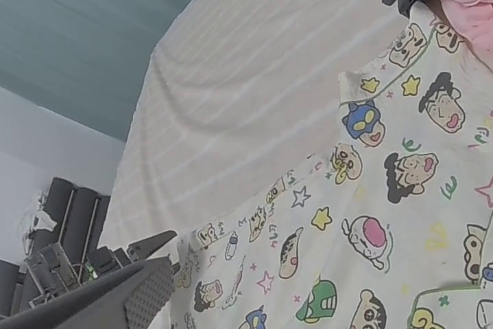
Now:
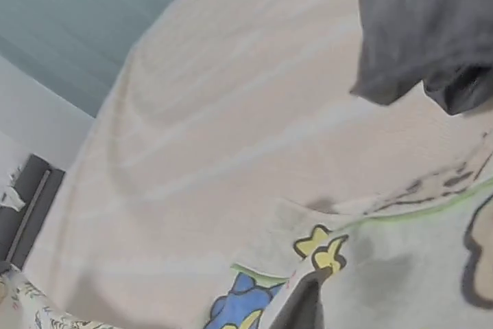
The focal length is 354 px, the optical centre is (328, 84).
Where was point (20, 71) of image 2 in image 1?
[30, 102]
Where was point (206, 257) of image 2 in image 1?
[311, 116]
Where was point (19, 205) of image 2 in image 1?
[52, 225]
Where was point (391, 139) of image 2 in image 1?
[390, 35]
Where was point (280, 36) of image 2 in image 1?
[316, 11]
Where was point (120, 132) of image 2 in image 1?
[184, 109]
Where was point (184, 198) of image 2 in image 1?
[280, 105]
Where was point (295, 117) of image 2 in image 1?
[342, 43]
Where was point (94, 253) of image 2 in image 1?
[204, 178]
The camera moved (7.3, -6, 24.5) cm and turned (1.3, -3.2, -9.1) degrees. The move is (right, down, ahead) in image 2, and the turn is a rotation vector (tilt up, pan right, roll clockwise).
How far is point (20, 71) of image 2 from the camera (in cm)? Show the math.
Same point in image 1: (30, 102)
Lens distortion: too large to triangulate
Depth by eye: about 184.1 cm
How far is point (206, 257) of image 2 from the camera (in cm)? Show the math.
Same point in image 1: (311, 116)
Lens distortion: too large to triangulate
Depth by eye: about 20.5 cm
